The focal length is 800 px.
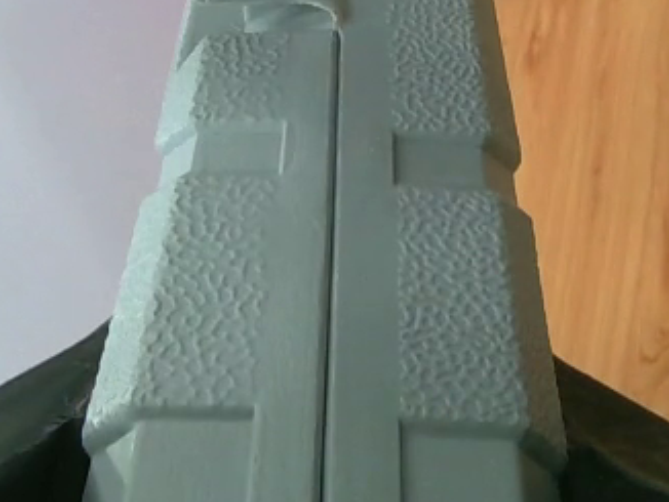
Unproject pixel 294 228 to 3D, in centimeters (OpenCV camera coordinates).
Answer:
(-0.4, -0.2, 8.4)

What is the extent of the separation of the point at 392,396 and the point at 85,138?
0.660 m

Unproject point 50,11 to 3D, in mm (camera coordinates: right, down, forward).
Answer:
(-247, -209, 682)

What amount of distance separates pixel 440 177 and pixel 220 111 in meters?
0.027

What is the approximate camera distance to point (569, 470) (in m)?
0.073

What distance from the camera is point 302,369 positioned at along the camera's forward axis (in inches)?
2.94

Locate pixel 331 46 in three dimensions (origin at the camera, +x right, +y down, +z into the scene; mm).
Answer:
(0, -26, 101)

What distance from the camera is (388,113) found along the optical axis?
0.094m

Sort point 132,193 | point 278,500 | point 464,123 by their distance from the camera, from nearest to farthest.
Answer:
point 278,500, point 464,123, point 132,193

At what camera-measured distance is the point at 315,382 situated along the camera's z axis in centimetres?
7.4

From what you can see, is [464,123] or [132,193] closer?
[464,123]

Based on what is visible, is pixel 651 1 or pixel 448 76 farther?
pixel 651 1

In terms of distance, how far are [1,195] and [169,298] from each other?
64.1 cm

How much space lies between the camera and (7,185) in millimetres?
665

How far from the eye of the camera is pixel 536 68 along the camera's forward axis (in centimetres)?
60.6

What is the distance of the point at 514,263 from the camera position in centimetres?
8.4

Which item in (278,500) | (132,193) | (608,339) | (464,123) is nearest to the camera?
(278,500)

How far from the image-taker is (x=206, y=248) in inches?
3.26

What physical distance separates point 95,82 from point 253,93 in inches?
25.15

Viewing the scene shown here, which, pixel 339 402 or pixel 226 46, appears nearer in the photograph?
pixel 339 402

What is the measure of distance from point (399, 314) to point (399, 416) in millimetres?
11

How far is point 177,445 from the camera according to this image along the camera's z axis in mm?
71
